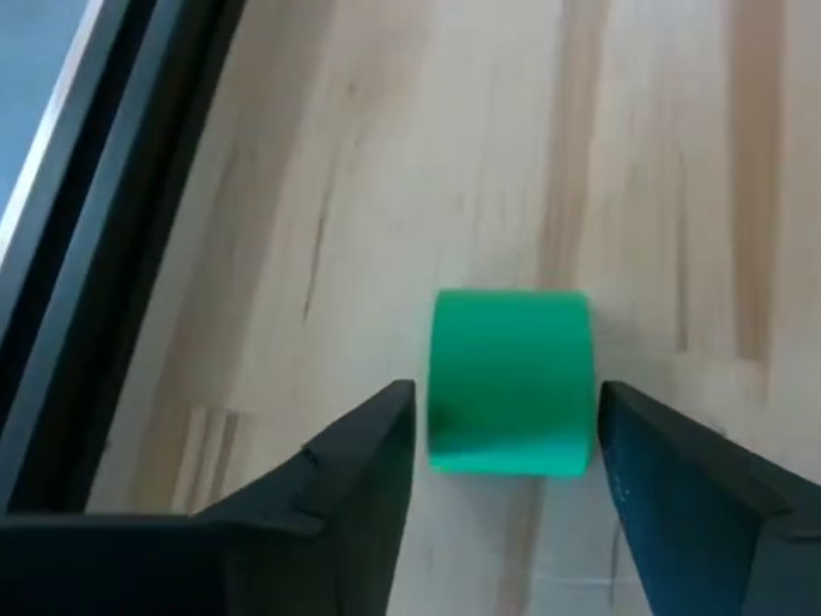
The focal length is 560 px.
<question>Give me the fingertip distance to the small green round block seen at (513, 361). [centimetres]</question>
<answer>1.1</answer>
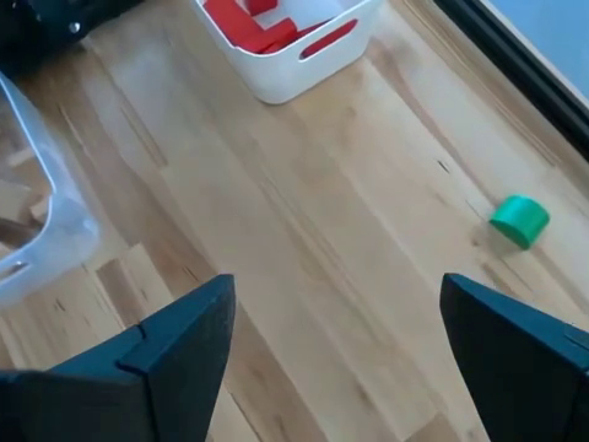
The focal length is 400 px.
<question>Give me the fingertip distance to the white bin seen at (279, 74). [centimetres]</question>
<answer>25.8</answer>
